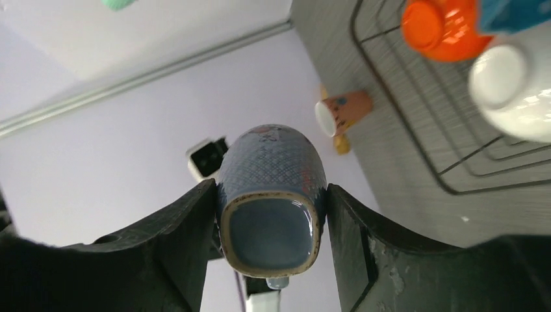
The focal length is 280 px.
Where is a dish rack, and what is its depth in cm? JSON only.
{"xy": [498, 160], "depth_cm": 37.1}
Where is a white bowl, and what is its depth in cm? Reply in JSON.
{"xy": [509, 76], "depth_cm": 21.8}
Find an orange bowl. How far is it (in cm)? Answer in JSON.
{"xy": [438, 21], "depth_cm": 27.7}
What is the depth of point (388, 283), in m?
0.06
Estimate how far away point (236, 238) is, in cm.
12.2
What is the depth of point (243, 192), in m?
0.12
